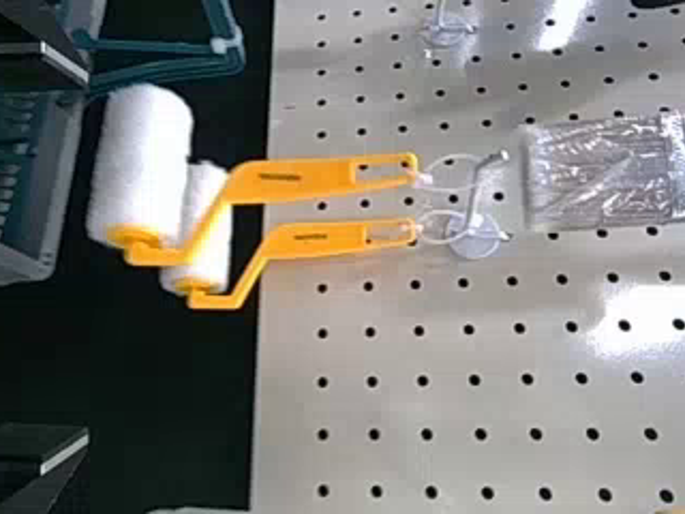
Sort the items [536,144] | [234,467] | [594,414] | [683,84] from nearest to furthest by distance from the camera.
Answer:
[536,144] < [594,414] < [234,467] < [683,84]

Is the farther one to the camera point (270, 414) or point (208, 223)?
point (270, 414)

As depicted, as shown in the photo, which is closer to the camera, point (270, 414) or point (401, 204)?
point (270, 414)

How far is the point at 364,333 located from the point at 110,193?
16.1cm

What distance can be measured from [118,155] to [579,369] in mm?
269

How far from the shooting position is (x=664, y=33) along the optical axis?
349mm

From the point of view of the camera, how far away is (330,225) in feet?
0.968

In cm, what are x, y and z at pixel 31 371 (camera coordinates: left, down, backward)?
(24.1, 8.9, -34.2)

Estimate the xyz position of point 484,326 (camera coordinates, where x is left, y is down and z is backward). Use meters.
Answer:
(-0.083, 0.041, -0.281)

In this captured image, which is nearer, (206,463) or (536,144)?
(536,144)

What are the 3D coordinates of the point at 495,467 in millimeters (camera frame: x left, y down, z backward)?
(-81, 112, -253)

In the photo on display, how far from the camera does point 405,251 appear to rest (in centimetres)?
30.1

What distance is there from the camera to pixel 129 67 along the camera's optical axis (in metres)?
0.299

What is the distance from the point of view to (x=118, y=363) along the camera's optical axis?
339 mm

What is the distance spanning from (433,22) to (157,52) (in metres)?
0.209

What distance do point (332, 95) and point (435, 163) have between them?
9.6cm

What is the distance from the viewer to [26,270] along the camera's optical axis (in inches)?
9.42

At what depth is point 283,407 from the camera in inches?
10.68

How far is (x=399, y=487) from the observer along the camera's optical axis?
0.252 meters

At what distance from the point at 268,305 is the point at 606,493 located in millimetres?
211

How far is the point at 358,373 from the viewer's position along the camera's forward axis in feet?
0.902

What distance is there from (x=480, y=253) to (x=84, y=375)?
297 millimetres

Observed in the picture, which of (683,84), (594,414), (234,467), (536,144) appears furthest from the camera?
(683,84)
